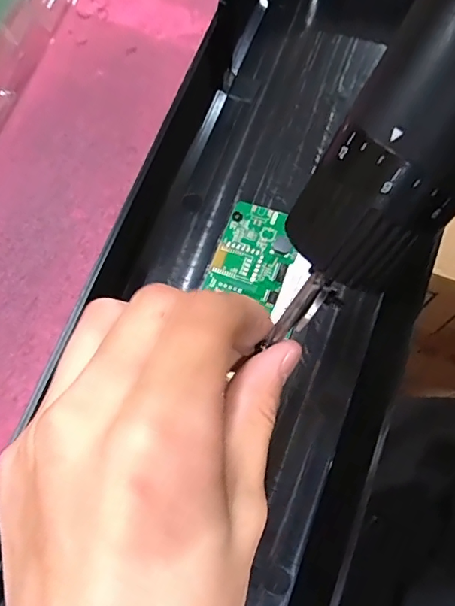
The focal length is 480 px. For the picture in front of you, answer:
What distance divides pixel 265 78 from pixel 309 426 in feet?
0.67

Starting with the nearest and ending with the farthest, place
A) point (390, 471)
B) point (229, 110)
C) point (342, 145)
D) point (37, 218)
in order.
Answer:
1. point (342, 145)
2. point (37, 218)
3. point (229, 110)
4. point (390, 471)

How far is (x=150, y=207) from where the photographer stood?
302mm

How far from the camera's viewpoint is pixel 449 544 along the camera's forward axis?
0.30 m

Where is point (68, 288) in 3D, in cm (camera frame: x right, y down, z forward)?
(-8.4, -0.6, 24.9)

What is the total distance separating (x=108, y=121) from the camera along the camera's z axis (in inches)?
11.52

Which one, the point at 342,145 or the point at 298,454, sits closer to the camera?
the point at 342,145

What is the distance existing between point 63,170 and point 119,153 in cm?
3.3

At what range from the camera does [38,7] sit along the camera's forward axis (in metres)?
0.32

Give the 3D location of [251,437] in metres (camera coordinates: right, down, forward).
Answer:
(0.007, 0.040, 0.138)

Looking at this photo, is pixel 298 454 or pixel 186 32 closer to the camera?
pixel 298 454

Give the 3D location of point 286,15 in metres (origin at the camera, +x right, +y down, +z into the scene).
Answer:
(0.033, -0.169, 0.325)

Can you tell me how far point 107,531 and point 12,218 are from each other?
216 millimetres

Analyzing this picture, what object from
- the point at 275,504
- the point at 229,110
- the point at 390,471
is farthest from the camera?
the point at 390,471

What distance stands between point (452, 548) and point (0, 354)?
296 millimetres

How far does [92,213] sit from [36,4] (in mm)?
148

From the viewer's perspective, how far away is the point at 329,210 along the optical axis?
0.398 ft

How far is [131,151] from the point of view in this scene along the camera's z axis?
0.28 meters

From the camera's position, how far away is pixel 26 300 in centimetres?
24.5

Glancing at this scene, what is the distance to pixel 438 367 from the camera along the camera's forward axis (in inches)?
28.06

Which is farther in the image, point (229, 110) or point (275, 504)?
point (229, 110)

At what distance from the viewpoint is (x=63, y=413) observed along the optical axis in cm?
10.6

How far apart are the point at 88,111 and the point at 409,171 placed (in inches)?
9.31
